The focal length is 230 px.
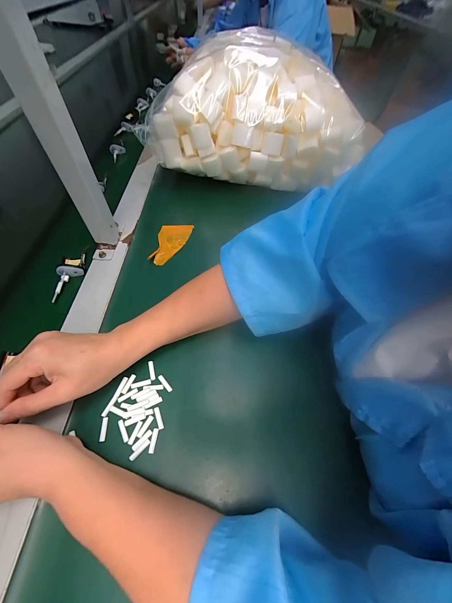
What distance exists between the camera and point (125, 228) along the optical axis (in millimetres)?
426

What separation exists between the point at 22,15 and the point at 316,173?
0.438 metres

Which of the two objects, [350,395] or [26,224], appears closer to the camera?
[350,395]

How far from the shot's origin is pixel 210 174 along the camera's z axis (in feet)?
1.552

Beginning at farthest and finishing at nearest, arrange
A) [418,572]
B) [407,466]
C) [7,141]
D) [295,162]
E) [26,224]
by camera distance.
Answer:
1. [26,224]
2. [7,141]
3. [295,162]
4. [407,466]
5. [418,572]

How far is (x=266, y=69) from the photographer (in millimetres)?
399

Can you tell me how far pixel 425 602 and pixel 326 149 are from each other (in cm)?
52.2

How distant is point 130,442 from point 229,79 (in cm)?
53.7

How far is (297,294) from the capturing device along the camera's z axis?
0.255 meters

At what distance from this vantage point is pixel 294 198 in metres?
0.509

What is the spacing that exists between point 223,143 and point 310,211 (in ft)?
0.925

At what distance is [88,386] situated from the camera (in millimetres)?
229

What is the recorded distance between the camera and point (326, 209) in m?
0.237

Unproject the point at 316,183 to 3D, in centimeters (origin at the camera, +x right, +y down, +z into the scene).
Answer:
(18.5, -24.2, 48.0)

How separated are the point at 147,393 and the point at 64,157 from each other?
0.977ft

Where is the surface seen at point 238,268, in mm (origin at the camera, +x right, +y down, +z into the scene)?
(16, -39, 281)

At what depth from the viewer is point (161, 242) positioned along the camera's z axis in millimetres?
403

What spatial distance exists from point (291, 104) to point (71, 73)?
142.5cm

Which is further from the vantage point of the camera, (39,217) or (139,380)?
(39,217)

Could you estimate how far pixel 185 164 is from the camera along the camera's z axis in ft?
1.500

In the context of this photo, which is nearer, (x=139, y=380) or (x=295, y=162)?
(x=139, y=380)

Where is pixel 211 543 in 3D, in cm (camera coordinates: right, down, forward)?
(-1.0, 17.3, 16.7)

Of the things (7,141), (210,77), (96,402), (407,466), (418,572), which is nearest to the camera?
(418,572)
